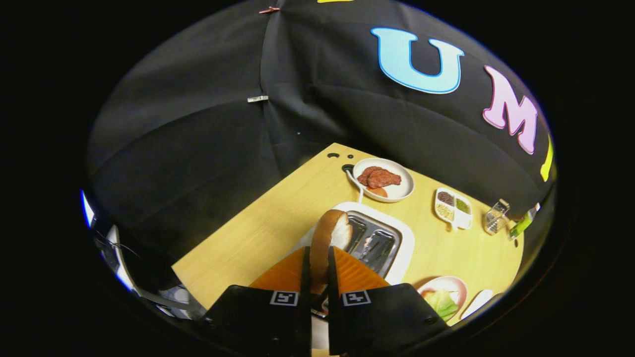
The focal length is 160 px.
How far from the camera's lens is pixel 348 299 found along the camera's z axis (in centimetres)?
6.1

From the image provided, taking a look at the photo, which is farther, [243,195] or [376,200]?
[243,195]

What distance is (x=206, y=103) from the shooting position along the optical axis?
1.312 ft

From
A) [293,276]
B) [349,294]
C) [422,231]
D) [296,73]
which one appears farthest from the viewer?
[296,73]

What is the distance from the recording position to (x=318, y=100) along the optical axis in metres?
0.627

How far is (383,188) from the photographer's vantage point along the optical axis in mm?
462

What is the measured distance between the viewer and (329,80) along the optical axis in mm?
532

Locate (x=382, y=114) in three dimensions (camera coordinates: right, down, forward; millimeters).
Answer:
(226, -305, 528)

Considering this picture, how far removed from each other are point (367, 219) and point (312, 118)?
0.655 m

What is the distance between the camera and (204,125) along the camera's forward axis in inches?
17.41

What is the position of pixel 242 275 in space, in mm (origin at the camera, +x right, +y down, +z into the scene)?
(-157, 205, 246)

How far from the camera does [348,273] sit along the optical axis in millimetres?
94

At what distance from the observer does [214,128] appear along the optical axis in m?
0.484

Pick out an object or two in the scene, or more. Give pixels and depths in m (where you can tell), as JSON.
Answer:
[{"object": "wooden table", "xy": [267, 223], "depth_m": 0.355}, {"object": "small glass container", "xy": [496, 216]}, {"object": "white toaster", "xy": [403, 248], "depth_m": 0.157}, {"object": "pink plate", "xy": [459, 286]}]

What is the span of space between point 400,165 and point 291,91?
1.973 ft

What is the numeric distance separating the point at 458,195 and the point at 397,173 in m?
0.260

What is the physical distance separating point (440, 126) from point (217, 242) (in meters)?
0.775

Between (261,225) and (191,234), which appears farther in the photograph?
(191,234)
